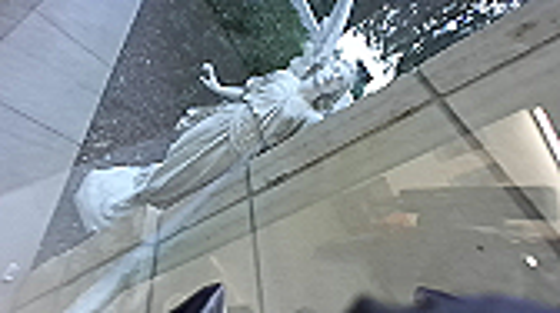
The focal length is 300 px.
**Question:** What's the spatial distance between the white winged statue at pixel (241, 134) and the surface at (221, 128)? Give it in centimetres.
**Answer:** Estimated: 8.5 centimetres.

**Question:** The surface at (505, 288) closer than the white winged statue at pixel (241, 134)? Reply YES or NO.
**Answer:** YES

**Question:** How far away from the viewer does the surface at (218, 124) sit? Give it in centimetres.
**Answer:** About 104.0 centimetres.

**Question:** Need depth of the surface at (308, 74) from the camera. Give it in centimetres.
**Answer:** It's about 109.4 centimetres away.

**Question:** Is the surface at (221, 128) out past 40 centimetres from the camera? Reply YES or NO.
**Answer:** YES

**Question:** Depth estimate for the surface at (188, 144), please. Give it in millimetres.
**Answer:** 1087 millimetres, roughly.

